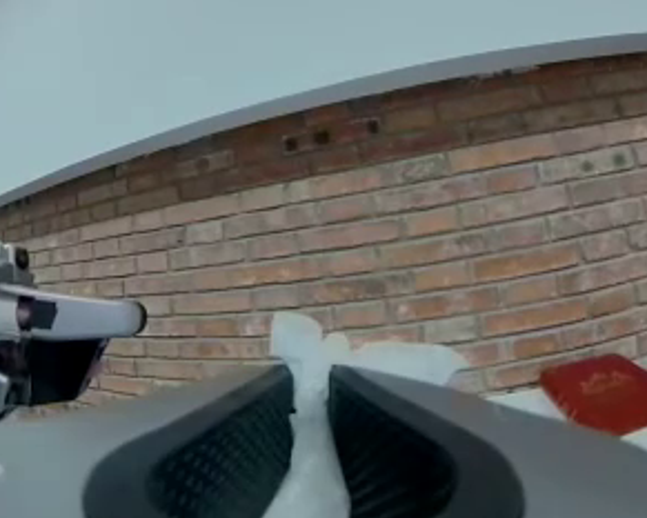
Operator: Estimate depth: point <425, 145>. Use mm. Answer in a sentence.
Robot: Point <425, 145> lies at roughly 676 mm from the camera.
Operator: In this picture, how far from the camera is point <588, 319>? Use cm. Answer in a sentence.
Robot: Point <588, 319> has a depth from the camera of 61.6 cm.
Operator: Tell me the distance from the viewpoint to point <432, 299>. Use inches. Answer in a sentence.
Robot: The camera sees point <432, 299> at a depth of 27.4 in.
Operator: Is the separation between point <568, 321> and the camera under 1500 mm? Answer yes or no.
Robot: Yes.
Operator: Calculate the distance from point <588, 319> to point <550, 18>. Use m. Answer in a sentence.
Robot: Point <588, 319> and point <550, 18> sit about 0.613 m from each other.
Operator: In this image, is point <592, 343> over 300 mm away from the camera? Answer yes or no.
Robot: Yes.
